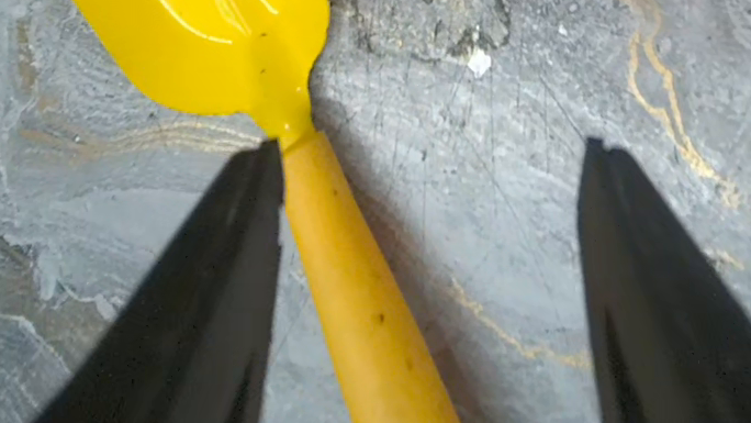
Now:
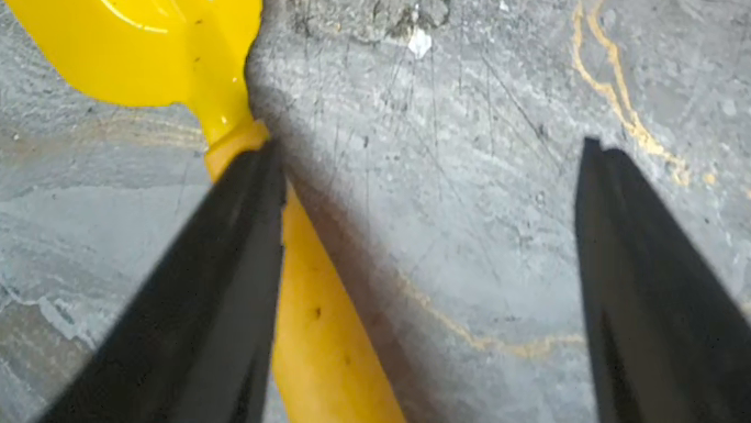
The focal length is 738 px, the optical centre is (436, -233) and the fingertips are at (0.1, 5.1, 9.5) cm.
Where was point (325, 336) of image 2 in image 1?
[388, 342]
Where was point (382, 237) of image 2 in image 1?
[437, 248]
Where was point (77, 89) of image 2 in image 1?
[143, 95]
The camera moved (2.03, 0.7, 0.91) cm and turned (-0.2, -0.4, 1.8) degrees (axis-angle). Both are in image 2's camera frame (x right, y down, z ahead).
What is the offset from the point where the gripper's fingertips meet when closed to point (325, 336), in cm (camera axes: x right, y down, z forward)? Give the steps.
Match in image 1: (388, 342)
Lens distortion: small
Without the rotation = (388, 342) rotated by (0.2, 0.4, -1.8) degrees = (411, 339)
Shift in x = 411 − 325 = 86 px
Pixels from centre = 411 − 436 = -25 px
Depth = (focal length × move right − pixels from centre × move ahead) / shift = (738 × 2.03 − (-25) × 0.91) / 86 = (1498.14 − (-22.75)) / 86 = 1520.89 / 86 = 17.7 cm
Right of the camera ≈ -2.7 cm
Down from the camera ≈ 12.8 cm
Offset = (right, down, depth) − fingertips = (-2.7, 12.8, 17.7) − (0.1, 5.1, 9.5) = (-2.8, 7.7, 8.2) cm
Between the fingers? no
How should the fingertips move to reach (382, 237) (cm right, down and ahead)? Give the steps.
Match in image 1: (437, 248)
Lens distortion: small
Without the rotation = (437, 248) rotated by (0.2, 0.4, -1.8) degrees = (457, 244)
Shift in x = 457 − 382 = 75 px
Pixels from centre = 457 − 436 = 21 px
Depth = (focal length × move right − pixels from centre × move ahead) / shift = (738 × 2.03 − 21 × 0.91) / 75 = (1498.14 − 19.11) / 75 = 1479.03 / 75 = 19.7 cm
Right of the camera ≈ -1.4 cm
Down from the camera ≈ 11.7 cm
Offset = (right, down, depth) − fingertips = (-1.4, 11.7, 19.7) − (0.1, 5.1, 9.5) = (-1.5, 6.6, 10.2) cm
Between the fingers? no
